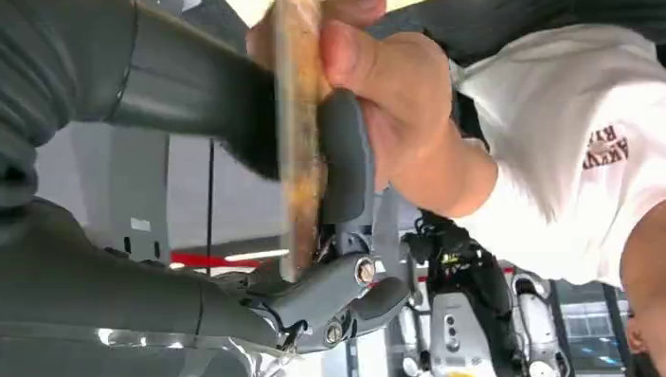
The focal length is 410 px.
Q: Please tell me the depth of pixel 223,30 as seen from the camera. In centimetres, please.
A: About 176.1 centimetres
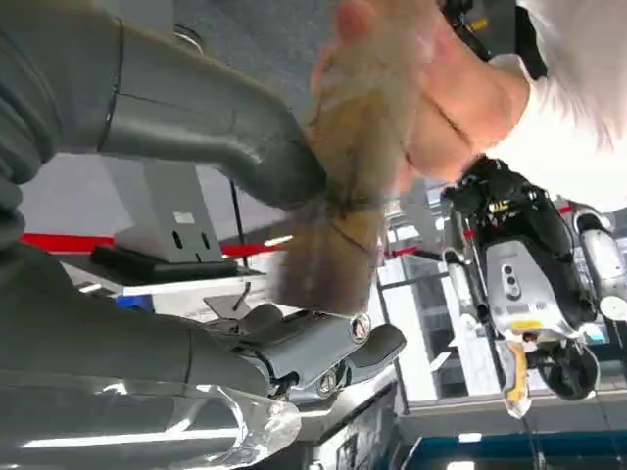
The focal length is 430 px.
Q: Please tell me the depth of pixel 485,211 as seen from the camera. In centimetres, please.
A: About 177.5 centimetres
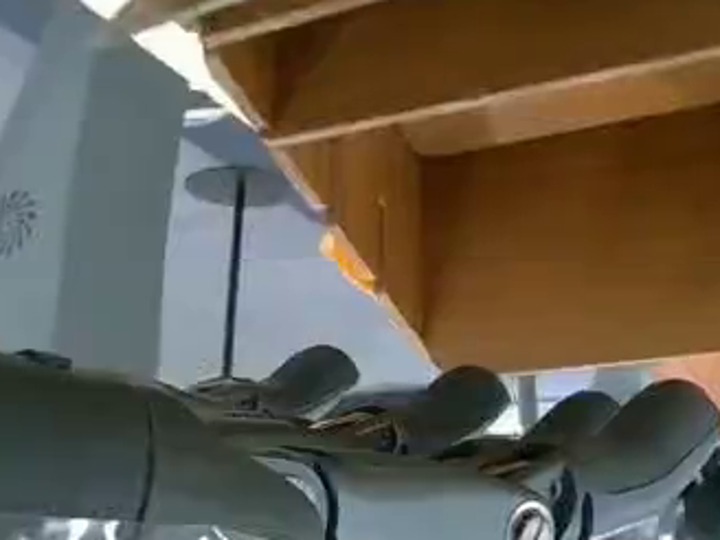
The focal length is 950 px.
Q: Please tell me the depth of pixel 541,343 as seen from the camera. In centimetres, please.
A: About 23.2 centimetres
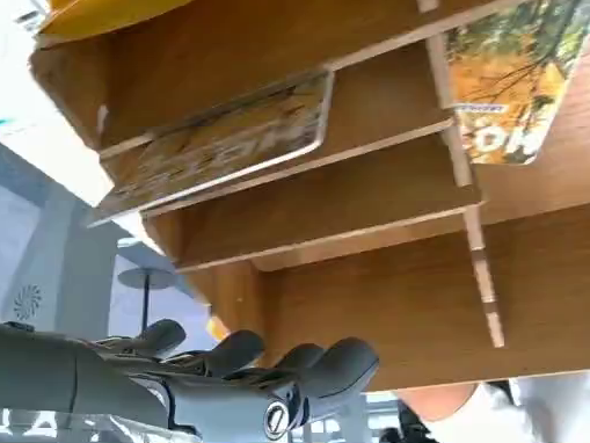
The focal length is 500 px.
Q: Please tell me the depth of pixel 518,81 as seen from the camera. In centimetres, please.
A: About 18.0 centimetres
